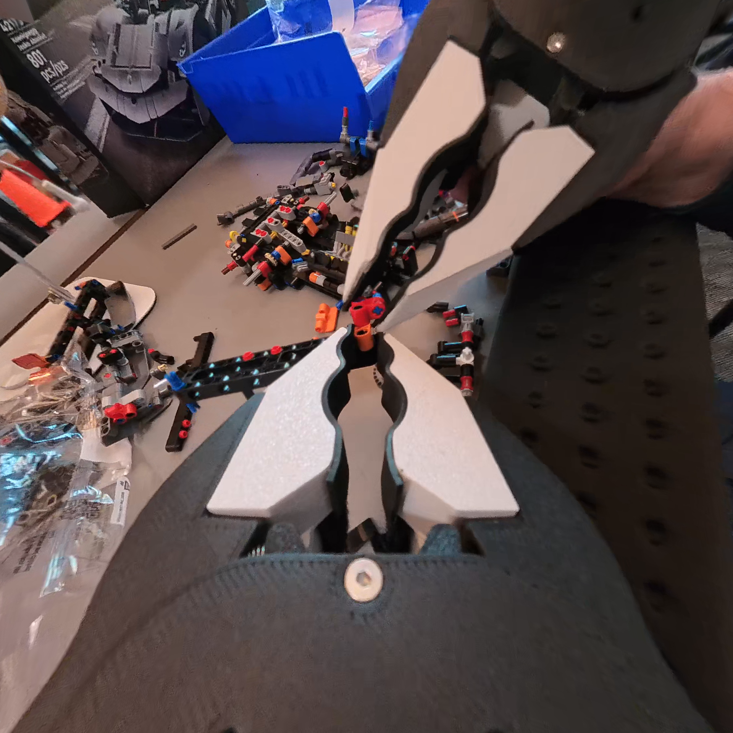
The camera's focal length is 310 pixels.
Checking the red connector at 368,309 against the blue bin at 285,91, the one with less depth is the red connector.
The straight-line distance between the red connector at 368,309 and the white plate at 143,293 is 31 cm.
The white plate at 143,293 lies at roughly 33 cm from the camera.
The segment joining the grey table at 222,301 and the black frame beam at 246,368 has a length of 17 cm.
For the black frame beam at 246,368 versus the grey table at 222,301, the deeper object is the grey table.
